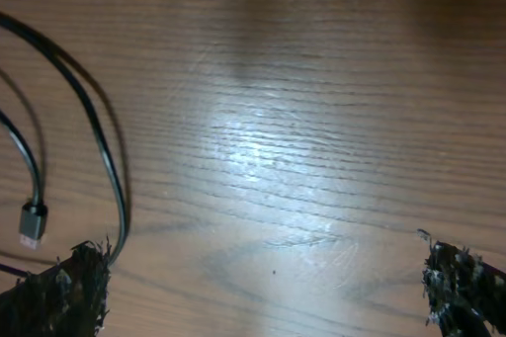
Is the gap between the fingertips and the small plug at column 35, row 211 smaller than 33 cm?
Yes.
